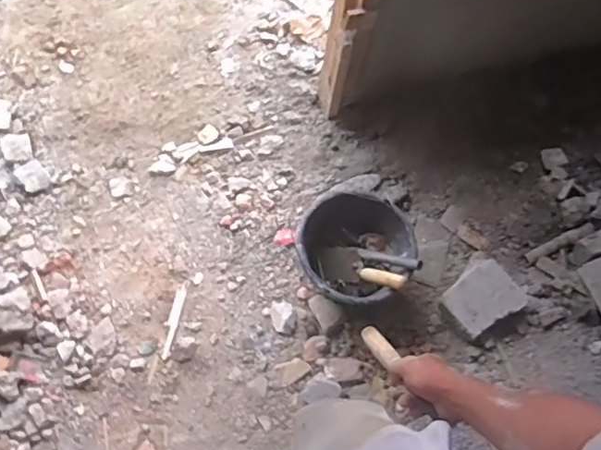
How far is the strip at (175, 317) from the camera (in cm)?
142.8
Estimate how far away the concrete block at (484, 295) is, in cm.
143.2
